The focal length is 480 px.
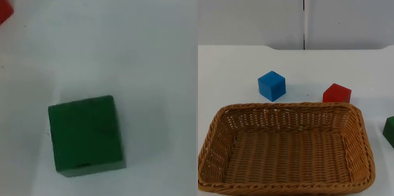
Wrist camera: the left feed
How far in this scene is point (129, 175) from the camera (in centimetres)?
37.8

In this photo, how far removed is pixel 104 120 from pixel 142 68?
0.078m

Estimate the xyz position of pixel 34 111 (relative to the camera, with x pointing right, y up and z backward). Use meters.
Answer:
(-0.053, -0.012, -0.400)

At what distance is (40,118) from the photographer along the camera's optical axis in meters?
0.398

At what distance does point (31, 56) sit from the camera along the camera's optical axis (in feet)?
1.358

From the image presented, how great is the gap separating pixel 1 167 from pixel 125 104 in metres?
0.113

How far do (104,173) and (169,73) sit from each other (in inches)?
3.87

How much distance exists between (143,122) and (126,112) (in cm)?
1.6

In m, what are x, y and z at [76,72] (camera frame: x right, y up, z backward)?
(-0.018, 0.022, -0.406)

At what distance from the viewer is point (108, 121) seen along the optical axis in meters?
0.343

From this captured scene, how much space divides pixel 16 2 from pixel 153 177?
19.4 cm

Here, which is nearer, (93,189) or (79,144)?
(79,144)

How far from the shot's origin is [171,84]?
395 mm

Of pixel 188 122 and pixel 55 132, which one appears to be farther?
pixel 188 122

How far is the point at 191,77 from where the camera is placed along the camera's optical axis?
396 millimetres

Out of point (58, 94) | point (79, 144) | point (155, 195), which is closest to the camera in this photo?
point (79, 144)

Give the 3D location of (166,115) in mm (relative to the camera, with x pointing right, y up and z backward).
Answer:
(55, -14, -389)

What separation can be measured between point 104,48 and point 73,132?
0.097 m

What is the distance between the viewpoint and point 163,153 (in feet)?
1.247

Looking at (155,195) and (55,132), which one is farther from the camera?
(155,195)

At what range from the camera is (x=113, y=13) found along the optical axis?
41.8 centimetres

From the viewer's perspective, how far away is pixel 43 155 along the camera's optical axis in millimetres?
389

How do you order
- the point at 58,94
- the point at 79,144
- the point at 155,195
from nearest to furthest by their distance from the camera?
the point at 79,144 → the point at 155,195 → the point at 58,94
